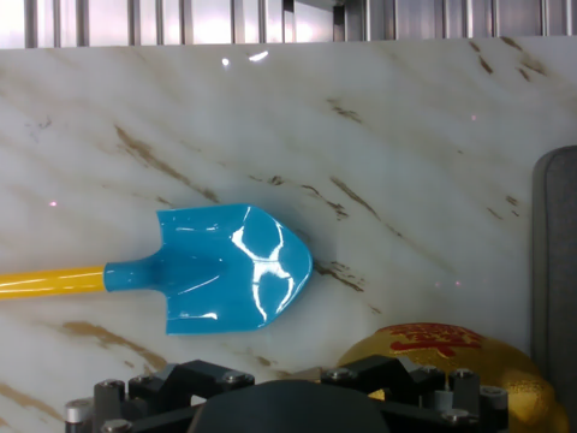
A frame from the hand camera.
What's the camera's distance to the spot at x=140, y=124?

42.2 cm

how far is the spot at x=213, y=46 from the spot at x=140, y=124 in real life

8.3 cm

How far back from the lens is the spot at x=326, y=57?

42.2 cm

Give the 3D distance separating the spot at x=539, y=314 and the spot at x=326, y=57.

25.7 cm

